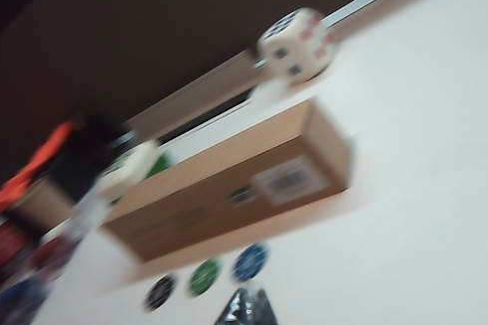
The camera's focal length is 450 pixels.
Distance from the claw tips to the black chip @ (162, 289) is estimated at 40.2 centimeters.
The gap between the jaw tips and the box @ (283, 164) is about 29.3 centimeters.
